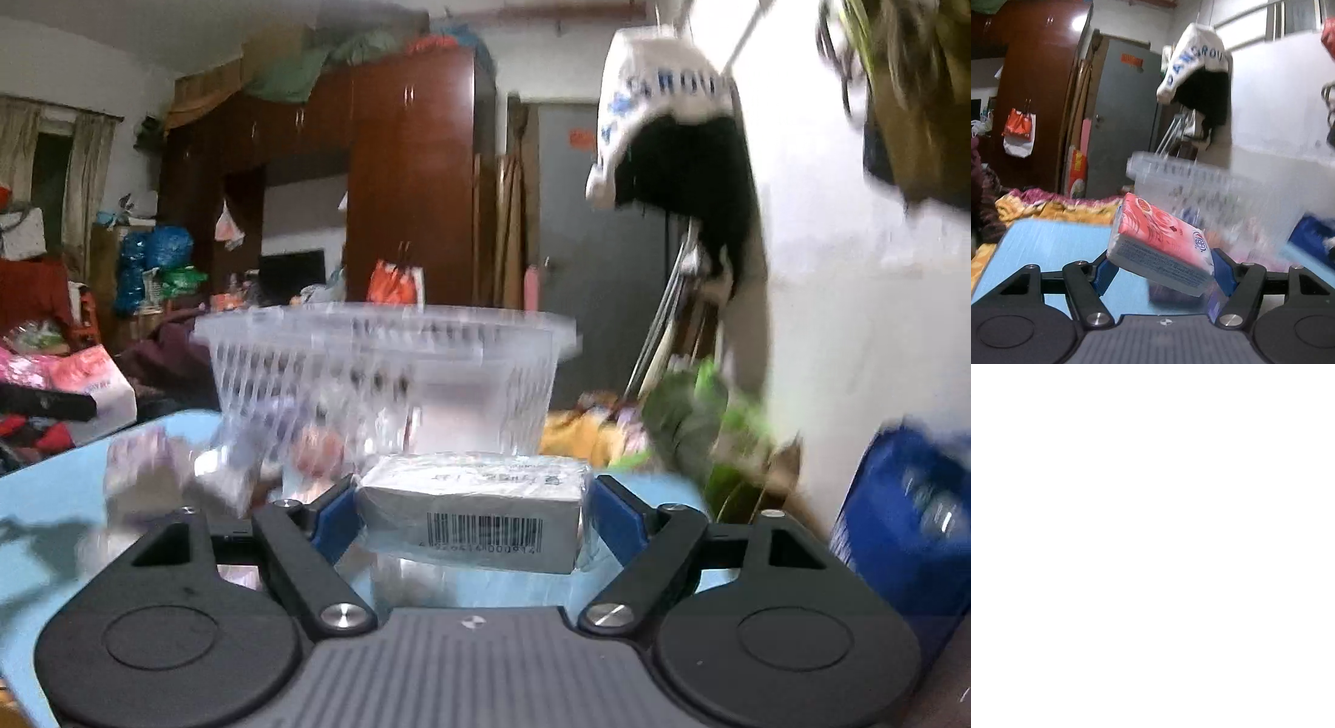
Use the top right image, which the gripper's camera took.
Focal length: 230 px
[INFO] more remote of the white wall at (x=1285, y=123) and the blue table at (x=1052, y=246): The white wall.
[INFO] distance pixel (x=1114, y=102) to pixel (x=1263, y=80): 183.2 cm.
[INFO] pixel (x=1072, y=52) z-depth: 192.7 cm.
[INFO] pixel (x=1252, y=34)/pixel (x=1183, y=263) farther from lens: Pixel (x=1252, y=34).
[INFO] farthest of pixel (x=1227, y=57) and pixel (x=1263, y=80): Pixel (x=1227, y=57).
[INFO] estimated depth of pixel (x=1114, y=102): 250.9 cm.
